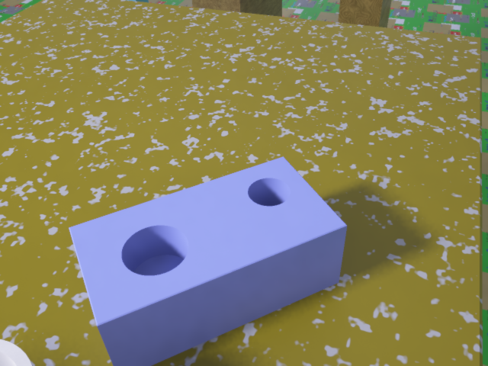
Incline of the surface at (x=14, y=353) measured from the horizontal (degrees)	0 degrees
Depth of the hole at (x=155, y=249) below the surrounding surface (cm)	2.4cm
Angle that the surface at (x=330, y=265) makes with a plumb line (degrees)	0 degrees
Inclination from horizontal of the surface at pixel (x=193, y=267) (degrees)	0 degrees
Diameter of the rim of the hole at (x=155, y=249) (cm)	3.5cm
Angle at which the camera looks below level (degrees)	40 degrees
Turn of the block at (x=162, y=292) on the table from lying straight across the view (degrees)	26 degrees
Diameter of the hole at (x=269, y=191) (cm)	2.5cm
